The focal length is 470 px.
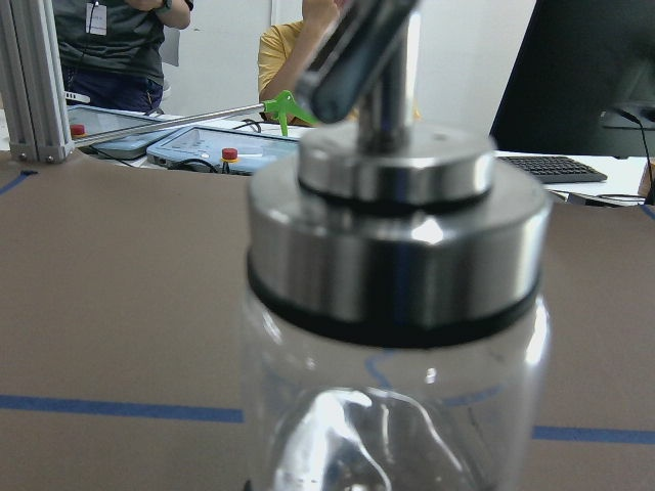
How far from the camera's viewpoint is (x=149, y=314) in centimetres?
35.7

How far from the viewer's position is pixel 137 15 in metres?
1.500

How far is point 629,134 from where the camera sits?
773 millimetres

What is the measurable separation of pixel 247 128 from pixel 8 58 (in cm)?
65.7

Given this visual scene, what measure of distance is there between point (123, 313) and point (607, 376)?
1.183 feet

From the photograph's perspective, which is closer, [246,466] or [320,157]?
[246,466]

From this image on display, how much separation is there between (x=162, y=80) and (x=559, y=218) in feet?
4.780

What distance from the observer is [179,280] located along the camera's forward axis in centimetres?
40.1

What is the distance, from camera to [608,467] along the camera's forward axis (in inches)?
10.78

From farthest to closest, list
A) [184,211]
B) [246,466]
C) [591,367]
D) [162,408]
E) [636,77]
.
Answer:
1. [636,77]
2. [184,211]
3. [591,367]
4. [162,408]
5. [246,466]

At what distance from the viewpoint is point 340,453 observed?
232 mm

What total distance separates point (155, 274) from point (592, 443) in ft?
1.130

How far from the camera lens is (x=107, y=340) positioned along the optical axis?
0.329 meters

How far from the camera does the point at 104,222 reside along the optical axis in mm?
480

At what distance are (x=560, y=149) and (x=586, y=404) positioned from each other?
1.803ft

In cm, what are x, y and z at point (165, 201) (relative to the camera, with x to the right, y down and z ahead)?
(-18.6, -4.9, 53.9)

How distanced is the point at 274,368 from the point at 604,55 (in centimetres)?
68.2

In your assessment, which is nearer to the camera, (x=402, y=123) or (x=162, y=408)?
(x=162, y=408)

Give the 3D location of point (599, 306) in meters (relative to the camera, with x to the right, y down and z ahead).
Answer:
(0.246, 0.057, 0.430)

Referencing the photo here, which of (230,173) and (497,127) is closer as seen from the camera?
(497,127)

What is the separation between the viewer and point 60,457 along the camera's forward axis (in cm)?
24.6

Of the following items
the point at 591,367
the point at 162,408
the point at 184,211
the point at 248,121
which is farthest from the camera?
the point at 248,121

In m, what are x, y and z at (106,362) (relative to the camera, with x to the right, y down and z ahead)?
(-0.145, 0.078, 0.309)
